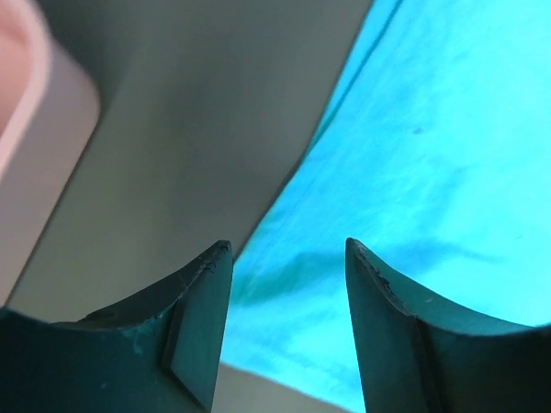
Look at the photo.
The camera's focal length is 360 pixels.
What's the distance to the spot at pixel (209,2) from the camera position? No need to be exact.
About 19 cm from the camera.
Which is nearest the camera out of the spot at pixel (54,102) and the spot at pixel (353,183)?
The spot at pixel (54,102) is closer to the camera.
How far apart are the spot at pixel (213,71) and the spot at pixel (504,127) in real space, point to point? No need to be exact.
Around 17 cm, point to point.
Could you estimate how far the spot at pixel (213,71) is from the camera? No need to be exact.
I'd estimate 19 cm.
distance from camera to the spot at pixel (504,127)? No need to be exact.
21 cm.
